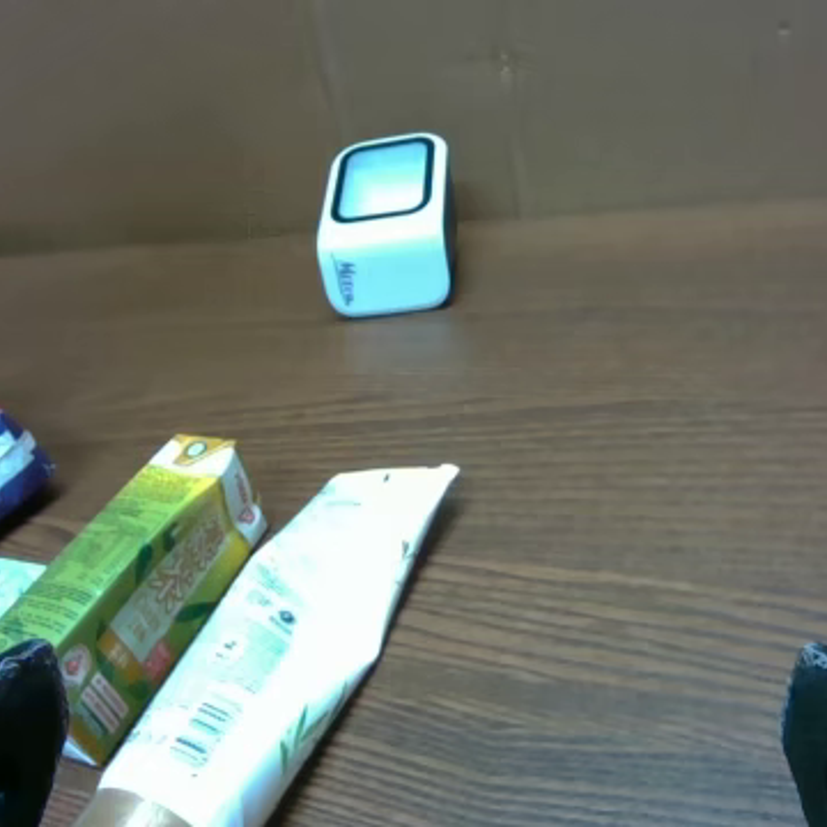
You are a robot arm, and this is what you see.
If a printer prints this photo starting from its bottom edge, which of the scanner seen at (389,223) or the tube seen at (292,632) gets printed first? the tube
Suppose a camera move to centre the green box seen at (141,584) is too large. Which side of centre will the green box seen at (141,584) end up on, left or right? right
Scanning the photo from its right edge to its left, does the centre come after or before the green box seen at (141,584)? before
